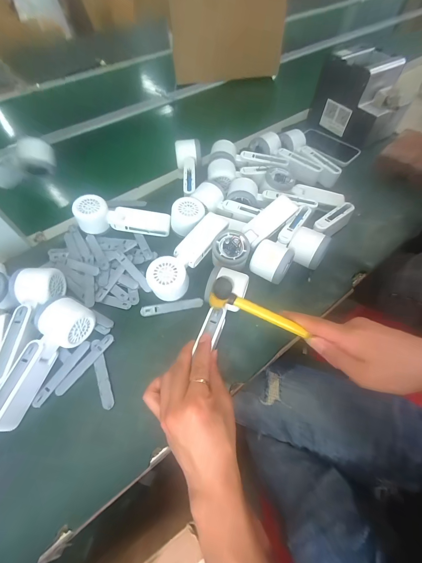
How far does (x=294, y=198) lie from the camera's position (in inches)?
18.57

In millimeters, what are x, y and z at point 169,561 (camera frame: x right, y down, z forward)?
(-64, 425, 388)

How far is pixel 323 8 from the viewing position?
137.9 centimetres

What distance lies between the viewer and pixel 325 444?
39.8cm

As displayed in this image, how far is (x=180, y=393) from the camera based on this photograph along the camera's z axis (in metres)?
0.272

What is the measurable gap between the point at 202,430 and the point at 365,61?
860 millimetres

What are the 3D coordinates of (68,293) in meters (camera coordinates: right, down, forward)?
(-0.229, 0.019, 0.410)

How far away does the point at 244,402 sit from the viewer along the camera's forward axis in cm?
42.7

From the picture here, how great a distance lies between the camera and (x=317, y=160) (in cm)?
53.9

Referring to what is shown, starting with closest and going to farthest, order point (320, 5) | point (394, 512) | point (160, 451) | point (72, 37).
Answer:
point (160, 451) → point (394, 512) → point (320, 5) → point (72, 37)

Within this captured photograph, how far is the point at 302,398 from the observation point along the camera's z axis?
0.414m

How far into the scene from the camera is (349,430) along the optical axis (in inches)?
15.51

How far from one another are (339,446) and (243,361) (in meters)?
0.215

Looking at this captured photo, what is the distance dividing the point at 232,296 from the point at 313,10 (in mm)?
1801

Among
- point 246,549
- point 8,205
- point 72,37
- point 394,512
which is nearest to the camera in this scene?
point 246,549

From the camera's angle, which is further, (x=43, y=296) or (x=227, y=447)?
(x=43, y=296)

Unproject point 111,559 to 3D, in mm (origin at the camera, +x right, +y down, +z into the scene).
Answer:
(-154, 429, 395)

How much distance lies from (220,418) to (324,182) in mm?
499

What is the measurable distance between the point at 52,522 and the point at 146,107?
931 mm

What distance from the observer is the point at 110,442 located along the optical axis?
0.302 meters

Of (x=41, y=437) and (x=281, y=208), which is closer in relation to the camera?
(x=41, y=437)

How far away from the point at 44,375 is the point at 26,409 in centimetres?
4.1

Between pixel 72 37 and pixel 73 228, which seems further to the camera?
pixel 72 37
